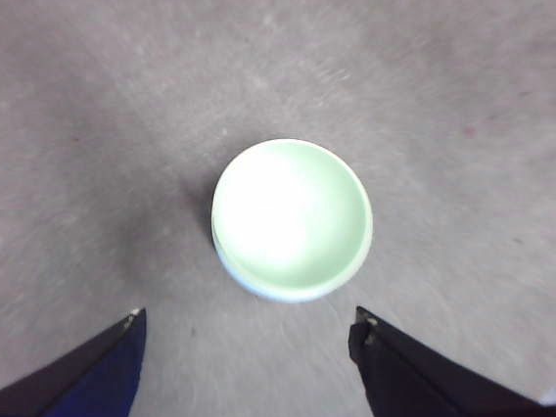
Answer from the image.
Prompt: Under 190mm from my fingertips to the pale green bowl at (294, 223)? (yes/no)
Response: No

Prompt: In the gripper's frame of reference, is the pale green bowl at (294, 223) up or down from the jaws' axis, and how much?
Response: Down 80mm

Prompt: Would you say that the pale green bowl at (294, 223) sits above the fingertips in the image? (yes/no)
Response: Yes

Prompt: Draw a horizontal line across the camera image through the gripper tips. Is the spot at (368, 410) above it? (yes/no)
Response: No

